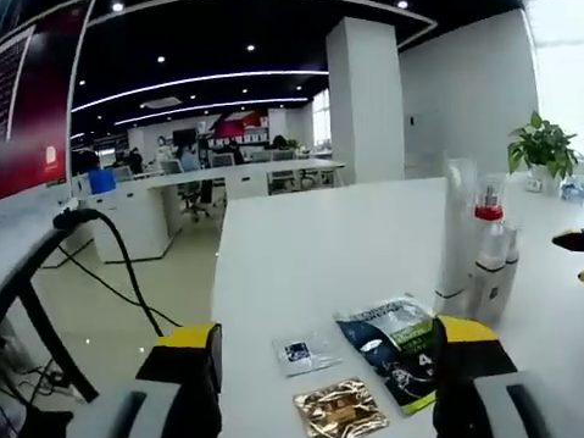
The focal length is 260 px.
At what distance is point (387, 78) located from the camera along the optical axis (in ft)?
6.957

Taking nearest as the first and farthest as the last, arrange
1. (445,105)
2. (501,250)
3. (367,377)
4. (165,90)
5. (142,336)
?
(501,250) → (367,377) → (142,336) → (445,105) → (165,90)

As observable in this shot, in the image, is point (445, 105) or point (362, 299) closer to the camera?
point (362, 299)

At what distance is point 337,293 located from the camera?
0.968ft

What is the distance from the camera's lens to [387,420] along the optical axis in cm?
15.7

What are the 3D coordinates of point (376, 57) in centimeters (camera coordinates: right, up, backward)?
(76.5, 153.4, -200.4)

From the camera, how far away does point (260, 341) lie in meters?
0.250

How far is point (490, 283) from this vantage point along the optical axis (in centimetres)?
17.2

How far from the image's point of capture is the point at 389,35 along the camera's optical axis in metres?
1.914

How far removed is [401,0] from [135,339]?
10.996ft

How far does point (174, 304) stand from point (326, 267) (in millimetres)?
1195

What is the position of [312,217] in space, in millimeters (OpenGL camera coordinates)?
(35, 2, -440)

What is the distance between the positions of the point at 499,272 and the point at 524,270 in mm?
183

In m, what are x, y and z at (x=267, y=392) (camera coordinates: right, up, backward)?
(-0.027, -0.160, -0.199)

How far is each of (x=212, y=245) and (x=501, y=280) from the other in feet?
5.444

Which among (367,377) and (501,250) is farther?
(367,377)

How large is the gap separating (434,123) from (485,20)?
146.6 cm

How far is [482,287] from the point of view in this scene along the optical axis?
184mm

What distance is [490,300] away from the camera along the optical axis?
179 mm

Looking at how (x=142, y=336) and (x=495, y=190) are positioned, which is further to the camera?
(x=142, y=336)

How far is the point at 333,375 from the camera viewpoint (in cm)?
20.7

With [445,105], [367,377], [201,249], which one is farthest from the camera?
[445,105]

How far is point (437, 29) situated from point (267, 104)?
8.288ft
